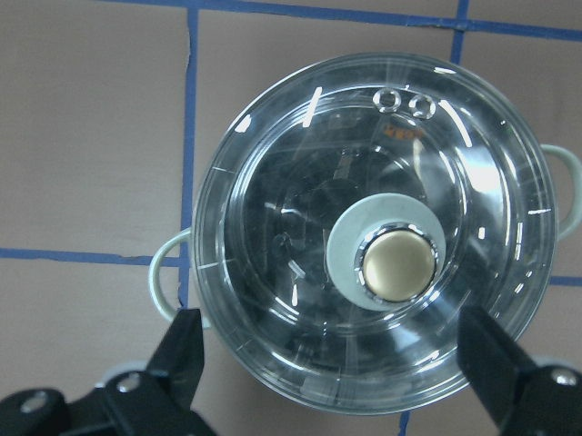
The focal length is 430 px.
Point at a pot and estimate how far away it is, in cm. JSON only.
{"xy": [376, 199], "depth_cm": 24.0}
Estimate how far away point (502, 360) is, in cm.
11.2
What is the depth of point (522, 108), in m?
0.402
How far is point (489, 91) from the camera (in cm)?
26.0
